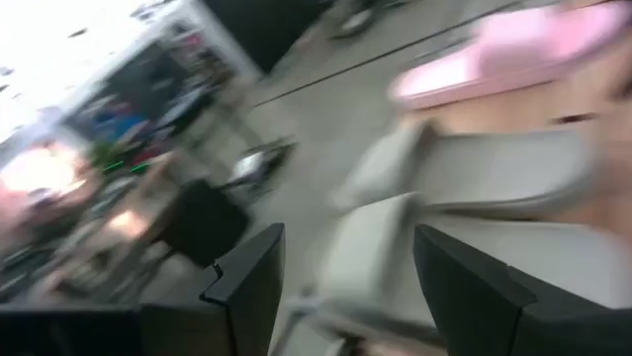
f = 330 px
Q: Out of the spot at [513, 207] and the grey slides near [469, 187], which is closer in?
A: The spot at [513, 207] is in front.
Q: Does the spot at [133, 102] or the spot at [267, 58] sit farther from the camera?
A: The spot at [267, 58] is further.
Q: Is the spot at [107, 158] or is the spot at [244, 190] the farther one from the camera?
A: The spot at [244, 190] is farther.
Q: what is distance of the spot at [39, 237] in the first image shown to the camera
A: The camera is 2.48 meters from the spot at [39, 237] in the first image shown.
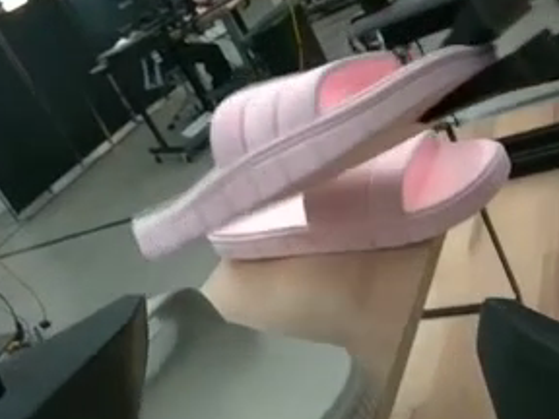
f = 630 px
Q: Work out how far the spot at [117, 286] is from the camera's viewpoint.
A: Estimated at 3.34 meters.
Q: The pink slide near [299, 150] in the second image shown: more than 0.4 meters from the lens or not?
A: No.
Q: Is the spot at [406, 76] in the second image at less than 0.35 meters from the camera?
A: Yes.
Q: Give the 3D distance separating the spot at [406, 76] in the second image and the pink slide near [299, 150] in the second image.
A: About 0.06 meters, straight-line.
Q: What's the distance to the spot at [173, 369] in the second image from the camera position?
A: About 0.35 meters from the camera.
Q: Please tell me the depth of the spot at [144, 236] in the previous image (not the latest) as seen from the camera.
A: Estimated at 2.48 meters.
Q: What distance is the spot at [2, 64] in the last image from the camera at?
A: Maybe 5.19 meters.
